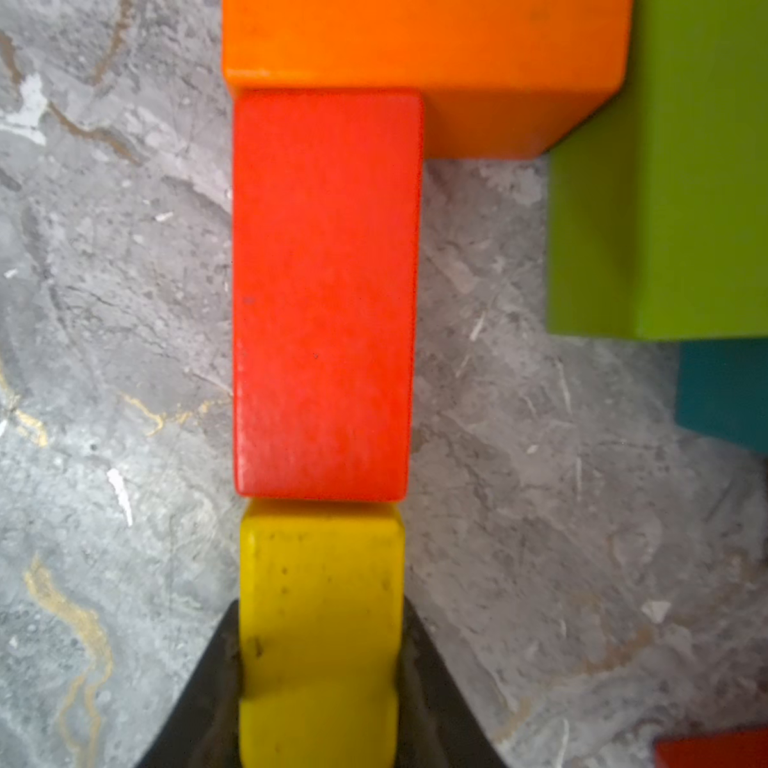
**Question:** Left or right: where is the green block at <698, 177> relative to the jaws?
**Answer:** Right.

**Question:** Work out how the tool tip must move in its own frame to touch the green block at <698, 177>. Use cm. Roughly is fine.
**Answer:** 6cm to the right, then 8cm up, then 1cm forward.

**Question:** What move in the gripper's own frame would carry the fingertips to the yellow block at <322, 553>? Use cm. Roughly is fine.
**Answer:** 0cm to the left, then 3cm up, then 1cm back.

